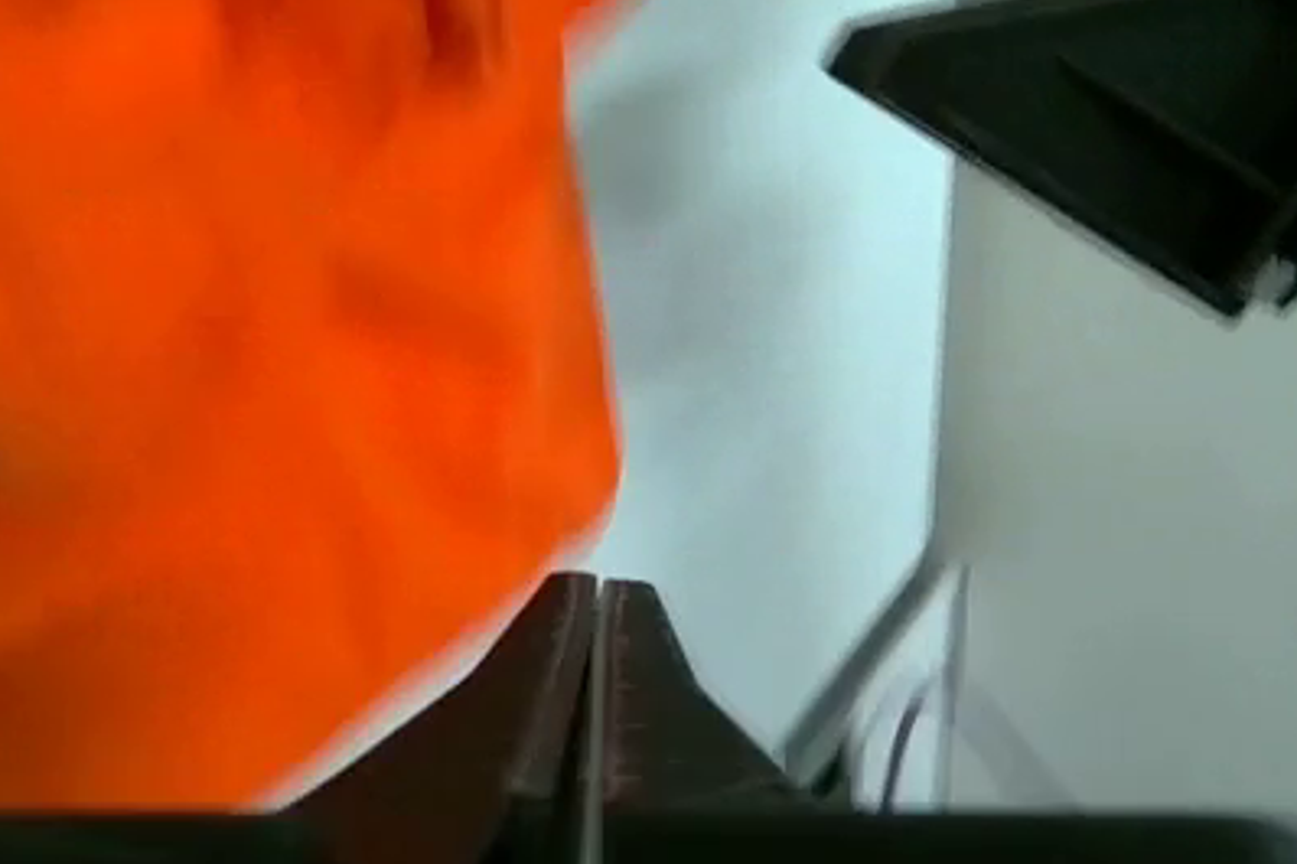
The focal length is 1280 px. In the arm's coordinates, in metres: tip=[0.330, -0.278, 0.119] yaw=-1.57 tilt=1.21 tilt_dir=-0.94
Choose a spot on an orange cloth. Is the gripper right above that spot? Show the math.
Orange cloth: pixel (115, 353)
Spot straight below the gripper: (54, 497)
Offset right in the image ≈ 0.011 m
Offset up in the image ≈ 0.020 m
Image right, in the arm's axes = (cos(yaw), sin(yaw)) = (cos(-1.57), sin(-1.57)) = (0.001, -1.000)
Image up, in the arm's axes = (-sin(yaw), cos(yaw)) = (1.000, 0.001)
Move = offset right * image right + offset up * image up = 0.011 * (0.001, -1.000) + 0.020 * (1.000, 0.001) = (0.020, -0.011) m
New position = tip + move = (0.330, -0.278) + (0.020, -0.011) = (0.350, -0.289) m
Length of the move = sqrt(0.020^2 + (-0.011)^2) = 0.023 m
Lined up (within 0.02 m)? 0.023 >= 0.02, so no
